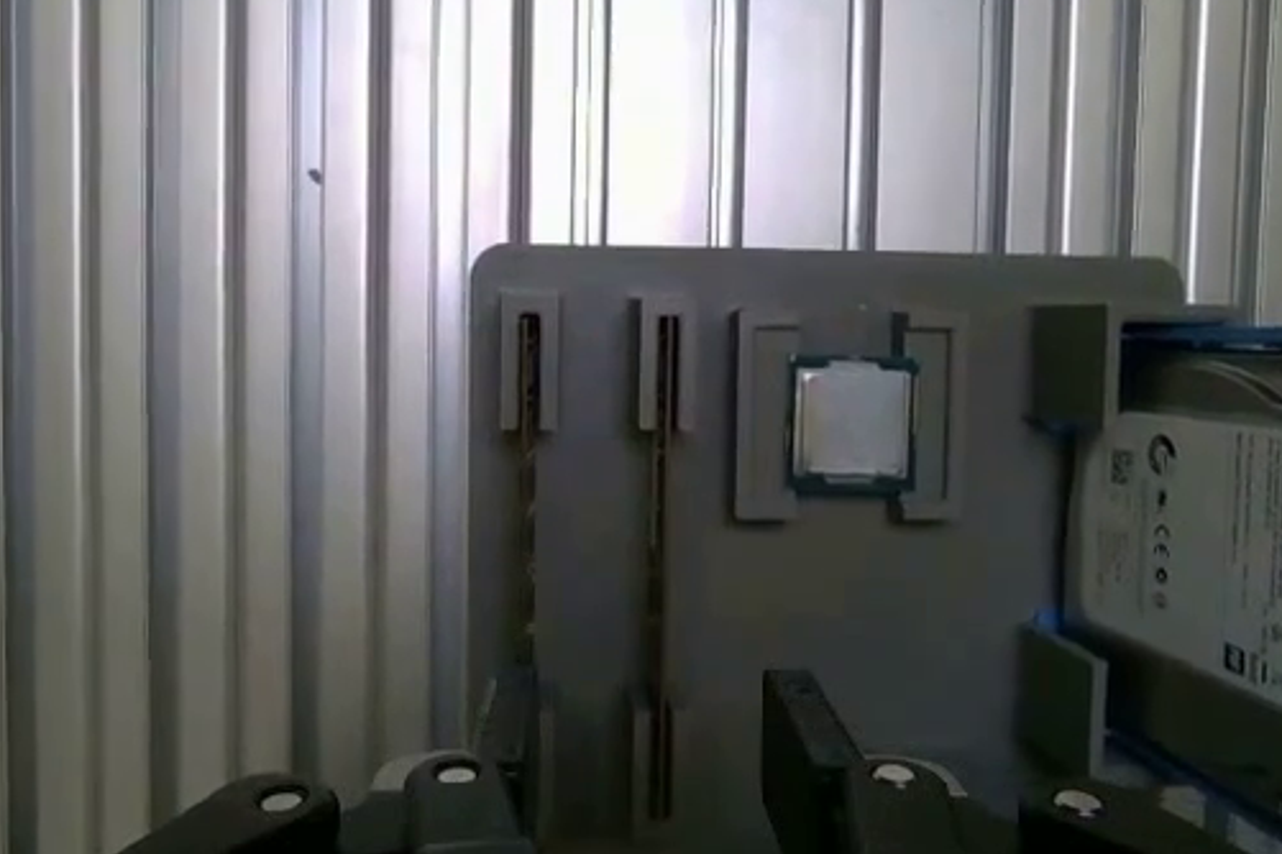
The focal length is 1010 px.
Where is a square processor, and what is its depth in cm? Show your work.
Location: (853, 400)
Edge pixels: (850, 492), (854, 359)
Span in the image = sqrt((854 - 850)**2 + (492 - 359)**2) = 133 px
Physical span ~ 3.6 cm
Depth = focal length * physical span / span in the image = 1010 * 3.6 / 133 = 27.3 cm
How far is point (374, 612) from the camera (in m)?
0.29
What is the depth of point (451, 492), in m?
0.29
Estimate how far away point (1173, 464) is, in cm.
24.1
